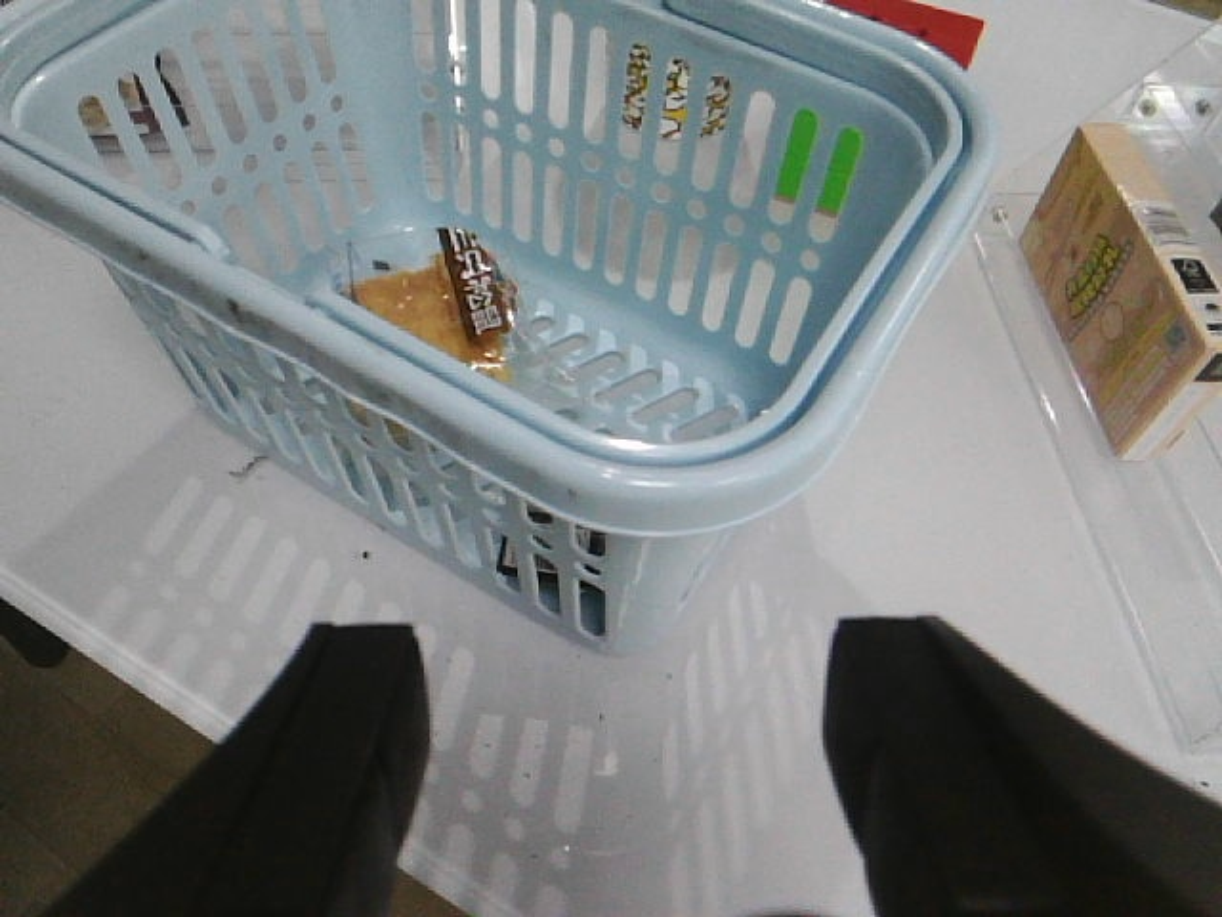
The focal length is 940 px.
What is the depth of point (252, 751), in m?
0.086
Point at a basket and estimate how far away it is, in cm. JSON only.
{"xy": [722, 191], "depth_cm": 41.1}
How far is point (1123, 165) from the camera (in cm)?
46.9
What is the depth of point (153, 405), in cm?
46.0
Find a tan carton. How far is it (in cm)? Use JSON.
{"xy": [1121, 272], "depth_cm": 45.4}
